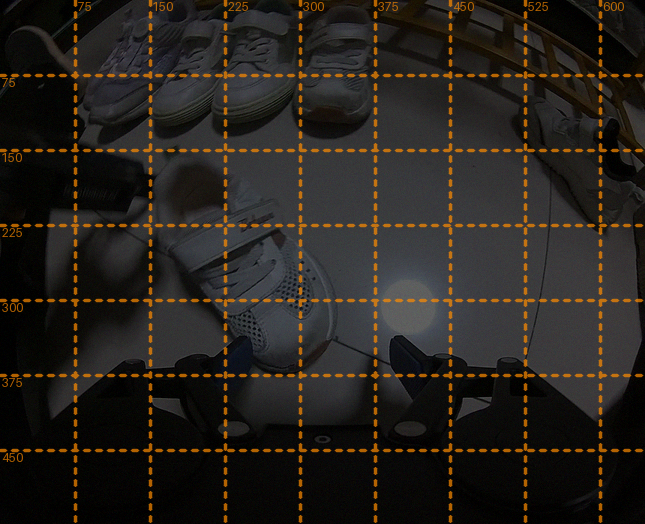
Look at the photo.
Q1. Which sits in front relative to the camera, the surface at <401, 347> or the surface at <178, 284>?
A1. The surface at <401, 347>

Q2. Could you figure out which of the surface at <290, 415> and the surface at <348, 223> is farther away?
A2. The surface at <348, 223>

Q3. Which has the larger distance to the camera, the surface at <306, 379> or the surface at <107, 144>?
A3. The surface at <107, 144>

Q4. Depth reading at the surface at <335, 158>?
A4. 9 inches

